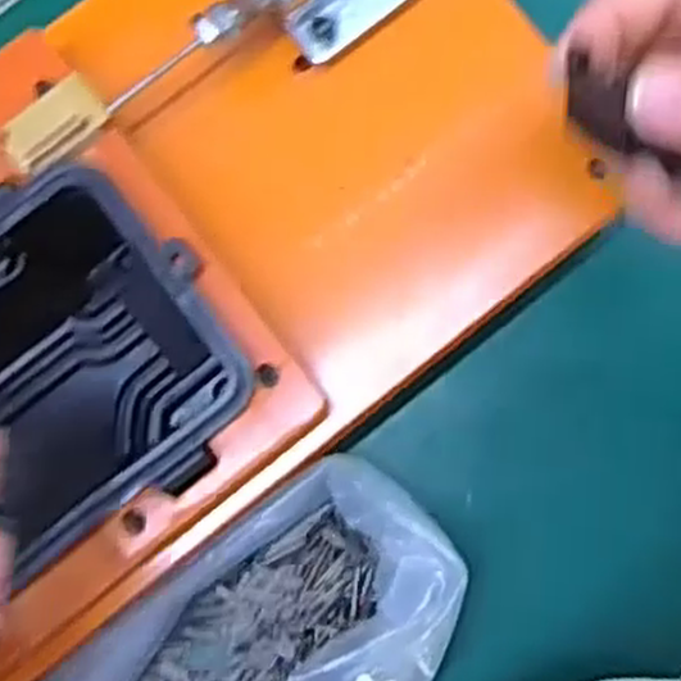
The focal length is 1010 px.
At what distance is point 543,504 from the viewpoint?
420 millimetres

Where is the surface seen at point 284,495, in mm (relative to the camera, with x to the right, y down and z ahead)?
(-21, 59, 393)

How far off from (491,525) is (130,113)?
0.708ft

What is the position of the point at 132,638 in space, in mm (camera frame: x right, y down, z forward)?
(-77, 111, 393)

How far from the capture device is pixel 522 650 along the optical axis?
41.1 centimetres

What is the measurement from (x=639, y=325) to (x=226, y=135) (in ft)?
0.612

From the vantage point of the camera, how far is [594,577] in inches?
16.40

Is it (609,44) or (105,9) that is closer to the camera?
(609,44)

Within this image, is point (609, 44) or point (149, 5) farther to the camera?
point (149, 5)

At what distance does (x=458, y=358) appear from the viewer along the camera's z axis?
1.379 feet

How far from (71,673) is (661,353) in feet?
0.862

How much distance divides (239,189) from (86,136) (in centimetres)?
7.9

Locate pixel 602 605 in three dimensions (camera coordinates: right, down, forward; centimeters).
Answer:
(10.7, 10.7, 41.5)

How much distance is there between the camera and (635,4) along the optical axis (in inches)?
10.19

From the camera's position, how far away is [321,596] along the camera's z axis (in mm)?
411

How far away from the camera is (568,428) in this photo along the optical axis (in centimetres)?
42.2

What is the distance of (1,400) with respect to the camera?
15.33 inches

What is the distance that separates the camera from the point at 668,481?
1.371ft

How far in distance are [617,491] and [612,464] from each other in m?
0.011

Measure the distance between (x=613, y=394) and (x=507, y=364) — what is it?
0.153ft
